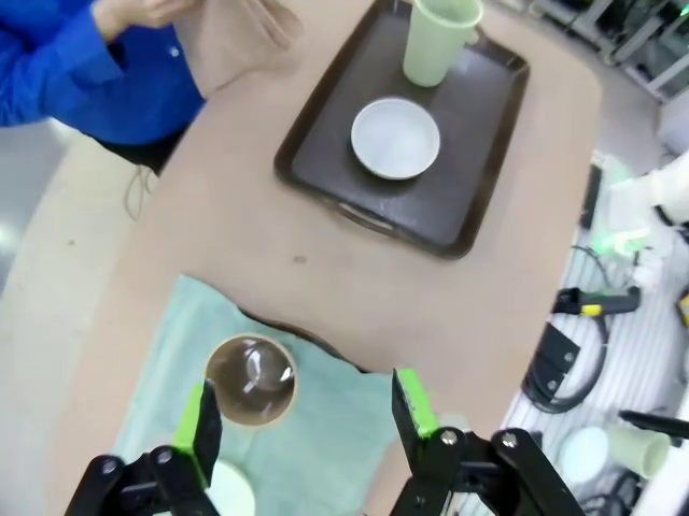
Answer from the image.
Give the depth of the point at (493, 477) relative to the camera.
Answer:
8.9 cm
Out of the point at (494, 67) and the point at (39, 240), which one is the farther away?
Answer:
the point at (39, 240)
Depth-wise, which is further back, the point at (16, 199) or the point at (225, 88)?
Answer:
the point at (16, 199)
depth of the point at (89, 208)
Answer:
144.0 cm
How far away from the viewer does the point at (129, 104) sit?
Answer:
53.2 cm
